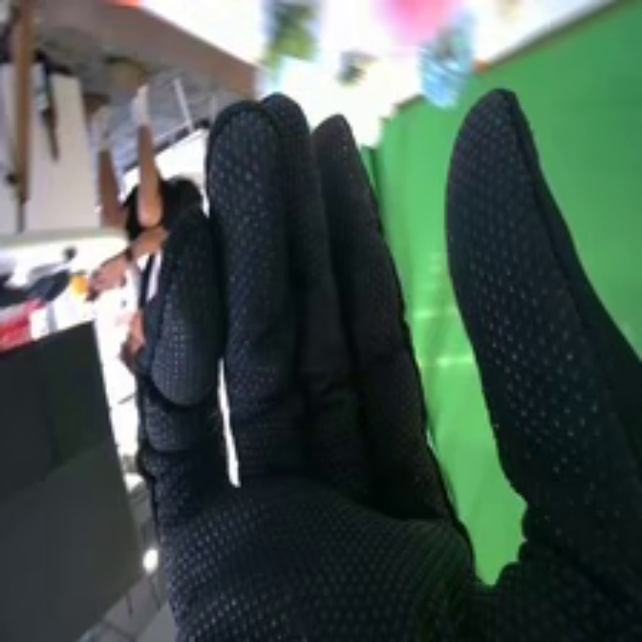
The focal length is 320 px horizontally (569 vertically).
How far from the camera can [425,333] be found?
1.296 m

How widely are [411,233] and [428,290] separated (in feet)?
0.472

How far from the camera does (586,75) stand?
98.1 cm

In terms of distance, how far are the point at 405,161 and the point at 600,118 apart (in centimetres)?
59.5

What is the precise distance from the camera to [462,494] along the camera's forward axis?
4.278 ft

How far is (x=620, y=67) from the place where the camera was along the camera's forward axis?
0.944m

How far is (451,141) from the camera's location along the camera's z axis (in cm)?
118.8

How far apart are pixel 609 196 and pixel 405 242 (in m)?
0.630

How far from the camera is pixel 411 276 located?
1.293 m

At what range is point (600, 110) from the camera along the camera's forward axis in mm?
973

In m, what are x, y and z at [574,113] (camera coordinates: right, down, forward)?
(0.782, -0.361, 1.001)

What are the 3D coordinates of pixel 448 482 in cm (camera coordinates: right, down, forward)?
(51.1, 37.9, 132.4)

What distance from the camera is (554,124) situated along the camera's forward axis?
1027mm

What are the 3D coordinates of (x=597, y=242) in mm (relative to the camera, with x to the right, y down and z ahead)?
(859, -135, 1007)

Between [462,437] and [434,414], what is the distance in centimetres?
11.8

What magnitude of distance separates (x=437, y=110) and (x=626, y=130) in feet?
1.798

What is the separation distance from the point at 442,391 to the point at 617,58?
2.590ft

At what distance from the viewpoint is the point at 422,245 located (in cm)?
126.4
